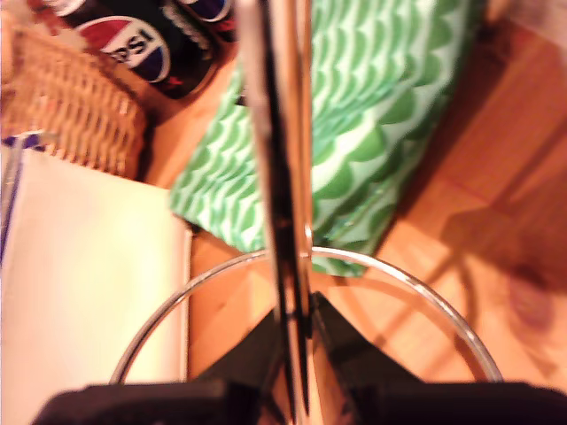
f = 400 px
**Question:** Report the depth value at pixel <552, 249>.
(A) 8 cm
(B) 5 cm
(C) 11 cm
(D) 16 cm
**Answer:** (D) 16 cm

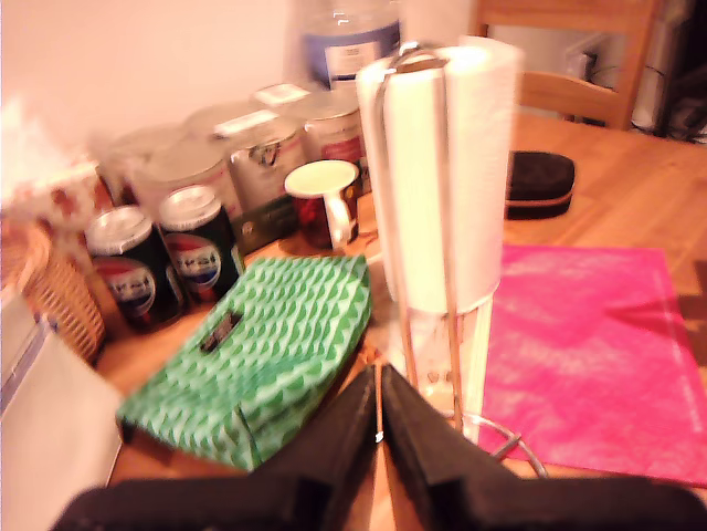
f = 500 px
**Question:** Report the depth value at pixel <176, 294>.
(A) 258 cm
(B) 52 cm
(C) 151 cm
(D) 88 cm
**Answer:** (B) 52 cm

